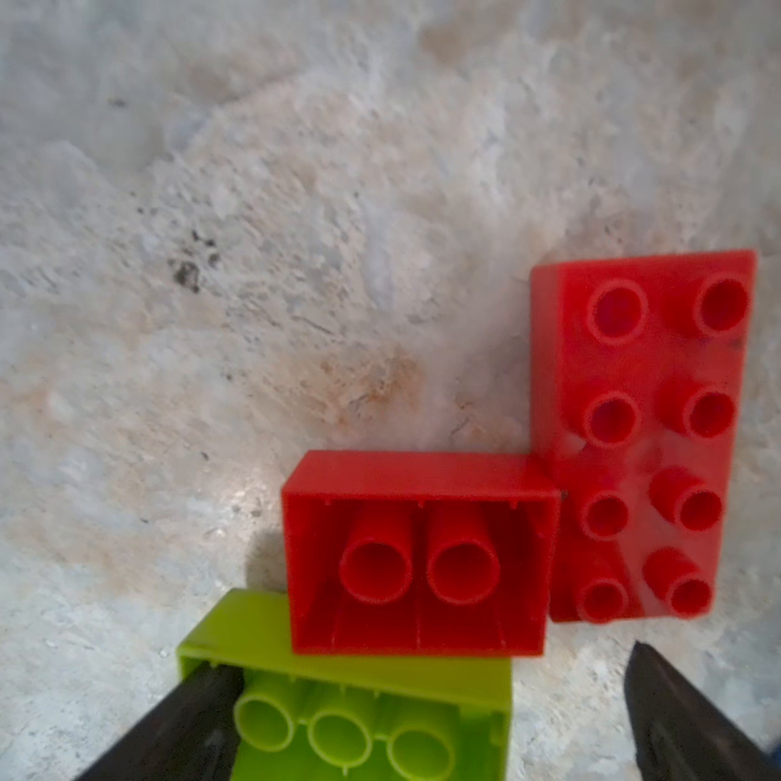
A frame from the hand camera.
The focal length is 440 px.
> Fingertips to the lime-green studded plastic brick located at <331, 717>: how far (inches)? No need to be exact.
1
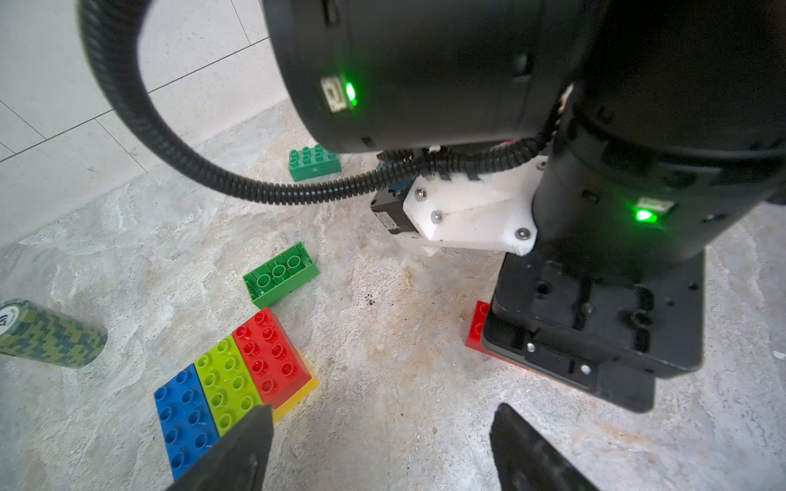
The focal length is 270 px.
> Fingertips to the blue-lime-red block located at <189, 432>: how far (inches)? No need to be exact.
6
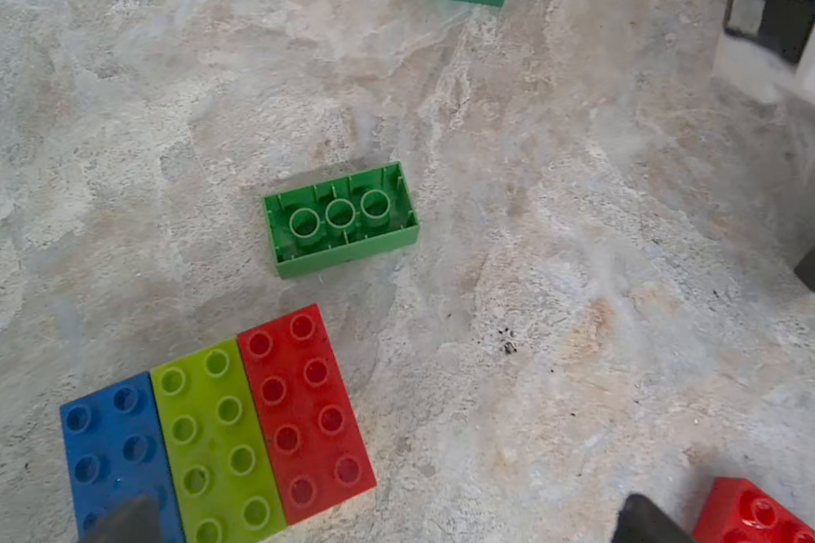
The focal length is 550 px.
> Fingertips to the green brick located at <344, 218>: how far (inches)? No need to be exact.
6
